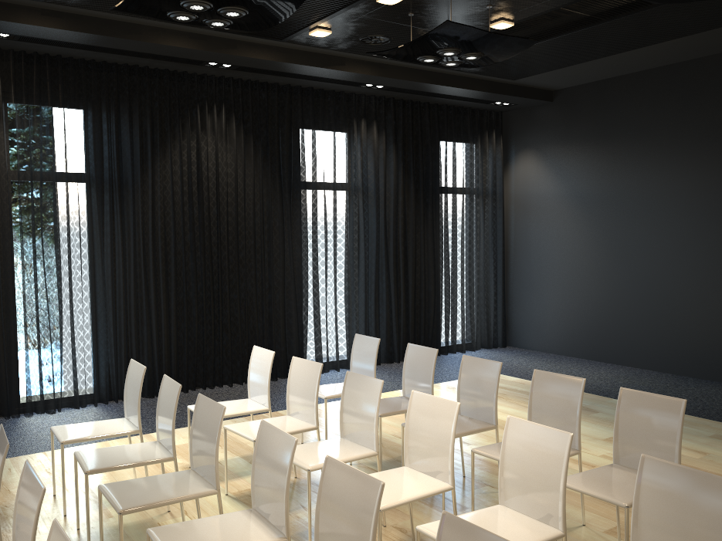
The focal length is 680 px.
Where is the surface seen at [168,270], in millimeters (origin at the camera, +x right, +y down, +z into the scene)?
(-2058, 1, 7310)

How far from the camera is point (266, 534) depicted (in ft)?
9.38

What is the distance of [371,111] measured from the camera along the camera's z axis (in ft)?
28.5

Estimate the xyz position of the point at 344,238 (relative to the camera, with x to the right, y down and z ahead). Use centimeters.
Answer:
(-21, -40, 850)

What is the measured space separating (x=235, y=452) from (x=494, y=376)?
222 centimetres

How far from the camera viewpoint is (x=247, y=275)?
7.91 meters

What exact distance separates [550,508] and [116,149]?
5627 mm

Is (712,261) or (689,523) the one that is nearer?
(689,523)

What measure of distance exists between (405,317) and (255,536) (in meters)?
6.31

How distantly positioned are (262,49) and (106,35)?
155 centimetres

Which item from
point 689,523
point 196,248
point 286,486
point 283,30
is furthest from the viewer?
point 196,248

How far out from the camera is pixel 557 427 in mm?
4059

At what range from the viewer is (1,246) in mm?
6443

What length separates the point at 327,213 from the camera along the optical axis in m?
8.46

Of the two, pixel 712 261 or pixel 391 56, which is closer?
pixel 391 56

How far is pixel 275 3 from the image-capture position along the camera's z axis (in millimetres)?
4676

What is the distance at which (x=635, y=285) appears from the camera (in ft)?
28.2

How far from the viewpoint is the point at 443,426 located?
3.47 metres

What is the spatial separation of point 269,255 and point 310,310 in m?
0.89

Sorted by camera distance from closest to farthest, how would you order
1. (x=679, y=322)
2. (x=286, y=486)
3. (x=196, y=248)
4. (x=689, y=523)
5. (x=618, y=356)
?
(x=689, y=523) < (x=286, y=486) < (x=196, y=248) < (x=679, y=322) < (x=618, y=356)

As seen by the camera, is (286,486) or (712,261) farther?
(712,261)

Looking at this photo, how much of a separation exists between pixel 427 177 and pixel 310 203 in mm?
1891

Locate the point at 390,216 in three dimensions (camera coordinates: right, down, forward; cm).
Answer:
(38, -70, 893)
